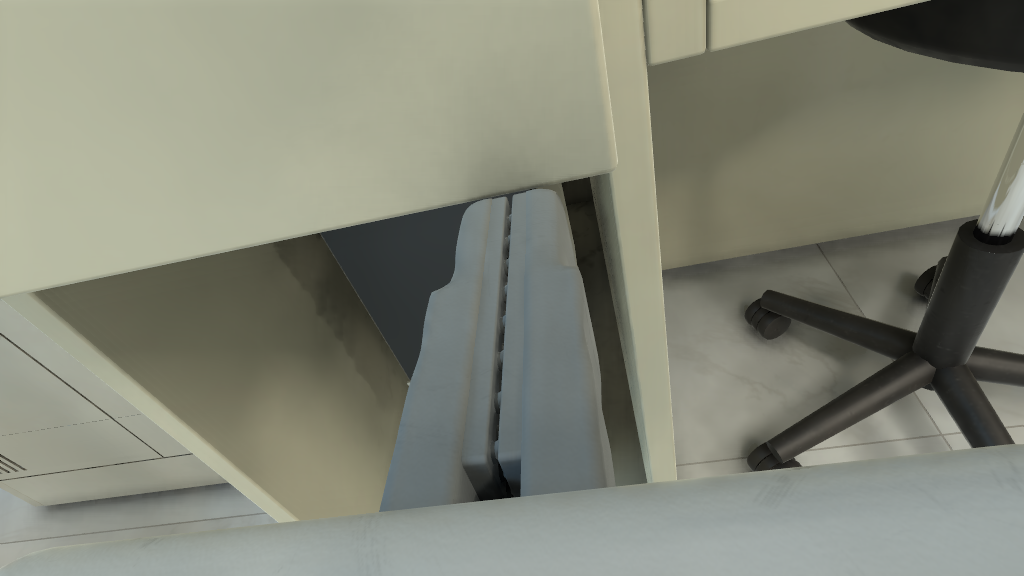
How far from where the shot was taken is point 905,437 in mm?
645

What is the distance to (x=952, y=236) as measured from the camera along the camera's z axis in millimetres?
844

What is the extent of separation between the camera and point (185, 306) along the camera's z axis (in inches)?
14.01

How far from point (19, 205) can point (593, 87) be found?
13.2cm

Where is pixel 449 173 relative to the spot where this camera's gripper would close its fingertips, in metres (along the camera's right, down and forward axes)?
(-0.016, -0.001, -0.026)

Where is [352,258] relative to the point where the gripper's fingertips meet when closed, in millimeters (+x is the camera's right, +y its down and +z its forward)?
(-120, 3, 255)

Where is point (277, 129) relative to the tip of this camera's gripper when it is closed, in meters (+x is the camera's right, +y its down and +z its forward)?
(-0.051, -0.008, -0.033)

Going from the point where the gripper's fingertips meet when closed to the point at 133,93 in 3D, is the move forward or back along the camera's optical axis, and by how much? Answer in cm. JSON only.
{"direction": "back", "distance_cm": 3.8}

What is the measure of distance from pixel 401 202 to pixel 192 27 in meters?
0.050

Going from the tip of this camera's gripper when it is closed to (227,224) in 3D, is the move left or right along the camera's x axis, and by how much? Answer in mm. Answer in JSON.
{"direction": "left", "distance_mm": 70}

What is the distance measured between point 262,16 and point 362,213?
0.044m

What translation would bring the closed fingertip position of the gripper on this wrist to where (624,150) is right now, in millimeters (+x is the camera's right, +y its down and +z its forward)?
(41, -28, 64)

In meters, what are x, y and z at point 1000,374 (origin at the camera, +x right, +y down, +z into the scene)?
(0.519, 0.092, 0.574)

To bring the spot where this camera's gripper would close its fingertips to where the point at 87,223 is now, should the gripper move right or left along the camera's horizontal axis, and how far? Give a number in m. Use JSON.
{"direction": "left", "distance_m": 0.103}

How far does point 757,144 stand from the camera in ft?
2.474

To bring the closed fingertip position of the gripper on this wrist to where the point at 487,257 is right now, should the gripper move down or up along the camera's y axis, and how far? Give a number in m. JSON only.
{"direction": "down", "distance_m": 0.018}

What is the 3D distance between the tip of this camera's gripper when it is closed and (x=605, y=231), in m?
0.314

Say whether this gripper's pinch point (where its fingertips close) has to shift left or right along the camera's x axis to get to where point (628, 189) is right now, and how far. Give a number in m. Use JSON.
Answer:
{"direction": "right", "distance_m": 0.045}

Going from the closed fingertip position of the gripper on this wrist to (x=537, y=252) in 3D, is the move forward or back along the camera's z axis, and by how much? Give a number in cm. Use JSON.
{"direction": "back", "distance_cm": 4.3}

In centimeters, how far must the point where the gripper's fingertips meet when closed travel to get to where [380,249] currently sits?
26.8
